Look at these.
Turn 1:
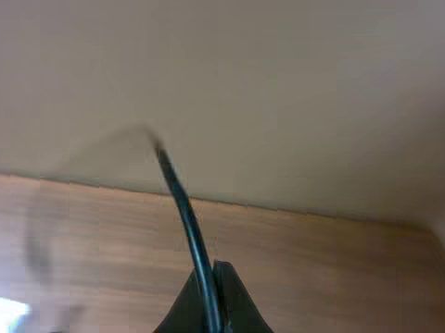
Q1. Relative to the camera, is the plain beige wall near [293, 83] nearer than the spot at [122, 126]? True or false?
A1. True

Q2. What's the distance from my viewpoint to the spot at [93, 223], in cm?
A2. 64.8

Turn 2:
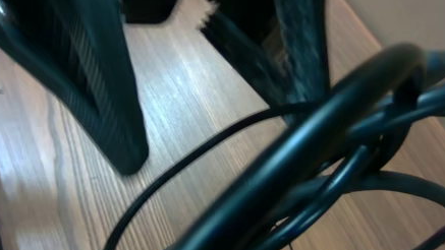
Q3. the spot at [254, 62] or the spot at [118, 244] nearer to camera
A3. spot at [254, 62]

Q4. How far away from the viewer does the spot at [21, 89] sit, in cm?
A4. 55.1

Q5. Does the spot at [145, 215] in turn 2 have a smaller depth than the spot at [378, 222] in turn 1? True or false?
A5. True

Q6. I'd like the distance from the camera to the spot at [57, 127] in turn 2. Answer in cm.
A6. 52.9

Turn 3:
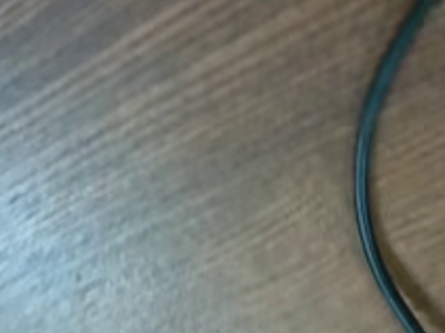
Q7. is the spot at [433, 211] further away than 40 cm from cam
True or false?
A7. False

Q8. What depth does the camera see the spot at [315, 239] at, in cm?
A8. 16.2

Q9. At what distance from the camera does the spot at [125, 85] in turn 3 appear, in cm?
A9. 16.7

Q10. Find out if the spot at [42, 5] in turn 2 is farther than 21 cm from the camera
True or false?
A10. False

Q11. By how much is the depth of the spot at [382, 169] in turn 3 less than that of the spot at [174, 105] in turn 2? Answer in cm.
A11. 41.2

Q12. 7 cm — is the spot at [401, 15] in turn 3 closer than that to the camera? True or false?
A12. False

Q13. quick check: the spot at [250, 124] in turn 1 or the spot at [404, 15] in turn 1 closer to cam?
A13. spot at [404, 15] in turn 1

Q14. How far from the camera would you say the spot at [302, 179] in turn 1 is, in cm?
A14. 68.0

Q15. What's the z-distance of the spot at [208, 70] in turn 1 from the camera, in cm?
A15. 48.5

